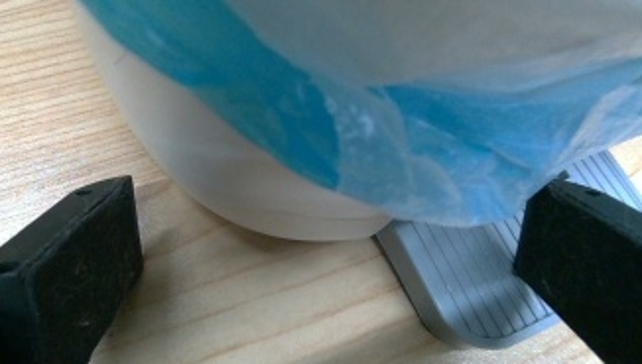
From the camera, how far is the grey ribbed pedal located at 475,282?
9.9 cm
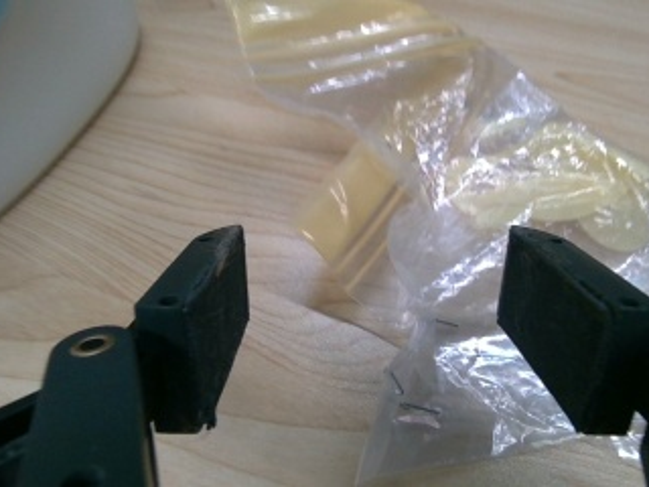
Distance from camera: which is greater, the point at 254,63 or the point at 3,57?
the point at 254,63
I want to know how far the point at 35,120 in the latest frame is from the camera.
16.7 cm
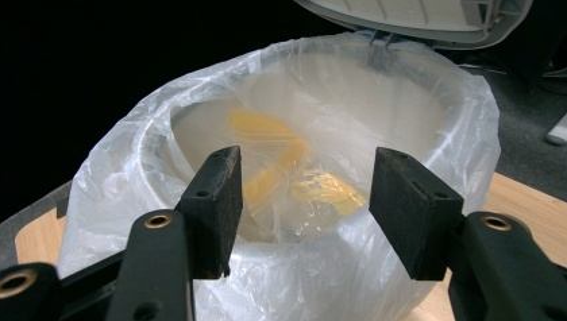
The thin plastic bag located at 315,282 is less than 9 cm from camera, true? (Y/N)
N
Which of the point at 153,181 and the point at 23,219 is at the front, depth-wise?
the point at 153,181
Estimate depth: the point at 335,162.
30.9 cm
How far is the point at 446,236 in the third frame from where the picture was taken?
7.3 cm
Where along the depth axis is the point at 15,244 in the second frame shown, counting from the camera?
16.7 cm
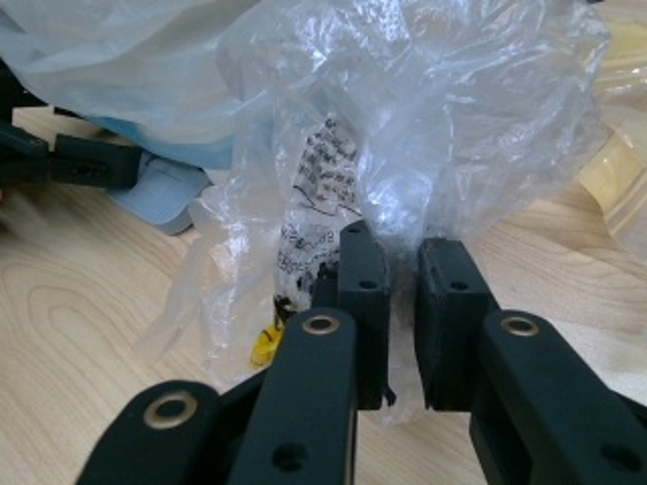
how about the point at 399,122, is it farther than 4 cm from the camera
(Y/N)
Y
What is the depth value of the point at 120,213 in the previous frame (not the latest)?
16.8 cm
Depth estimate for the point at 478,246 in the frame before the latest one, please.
6.1 cm
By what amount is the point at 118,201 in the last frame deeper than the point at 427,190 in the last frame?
15.4 cm
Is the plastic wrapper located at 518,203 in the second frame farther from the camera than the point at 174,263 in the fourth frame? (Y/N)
N
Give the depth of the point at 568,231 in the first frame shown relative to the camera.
7.9 cm
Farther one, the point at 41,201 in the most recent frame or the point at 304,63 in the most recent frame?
the point at 41,201 in the most recent frame
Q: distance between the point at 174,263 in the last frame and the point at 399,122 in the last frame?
16.0 cm
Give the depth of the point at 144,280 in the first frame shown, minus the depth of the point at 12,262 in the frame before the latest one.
-108.9 cm
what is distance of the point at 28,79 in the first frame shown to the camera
11.0 cm
